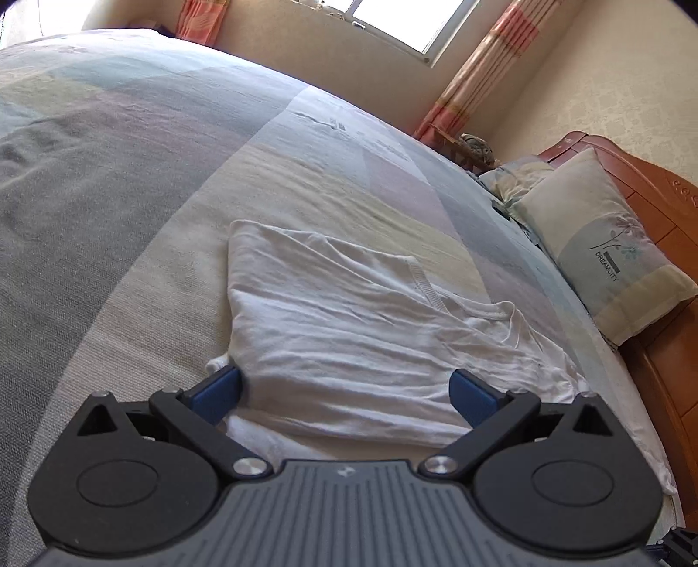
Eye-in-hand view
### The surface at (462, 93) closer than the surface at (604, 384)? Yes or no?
no

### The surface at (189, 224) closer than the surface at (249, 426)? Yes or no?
no

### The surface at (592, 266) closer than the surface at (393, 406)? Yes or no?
no

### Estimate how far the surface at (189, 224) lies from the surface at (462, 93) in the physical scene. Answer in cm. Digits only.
225.3

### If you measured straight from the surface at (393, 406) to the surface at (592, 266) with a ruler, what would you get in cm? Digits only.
87.2

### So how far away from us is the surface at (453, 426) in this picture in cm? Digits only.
20.1

